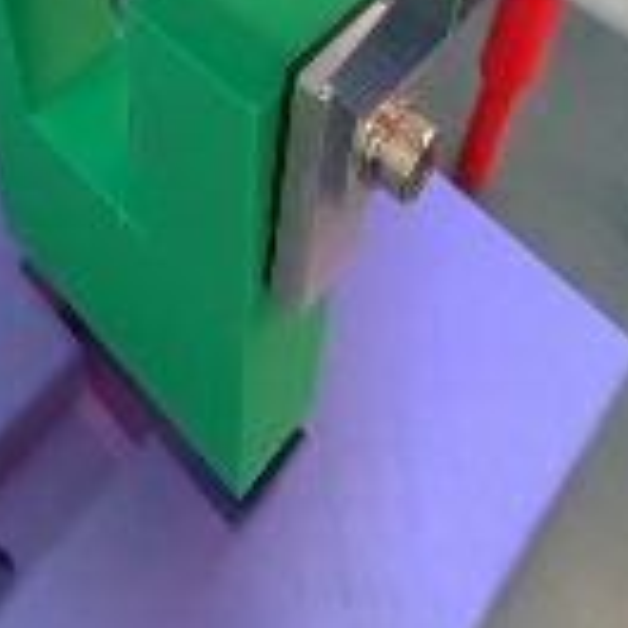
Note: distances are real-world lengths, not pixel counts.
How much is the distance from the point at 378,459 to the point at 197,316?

~9.7 centimeters.

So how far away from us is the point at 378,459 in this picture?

~23.5 centimeters.

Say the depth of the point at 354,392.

~24.5 centimeters.

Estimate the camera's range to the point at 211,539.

~21.6 centimeters.

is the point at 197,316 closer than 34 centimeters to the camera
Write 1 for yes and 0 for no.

1

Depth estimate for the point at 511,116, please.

~38.8 centimeters.

